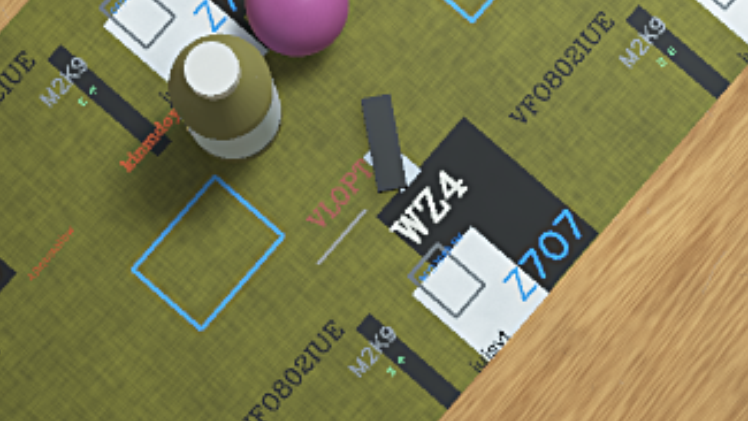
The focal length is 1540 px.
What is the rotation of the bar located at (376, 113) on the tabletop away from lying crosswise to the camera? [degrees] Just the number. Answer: 80
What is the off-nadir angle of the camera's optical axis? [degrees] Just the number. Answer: 7
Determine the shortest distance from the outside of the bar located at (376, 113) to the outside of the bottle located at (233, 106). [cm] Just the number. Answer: 5.2
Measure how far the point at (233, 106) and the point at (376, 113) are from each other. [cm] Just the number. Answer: 13.8
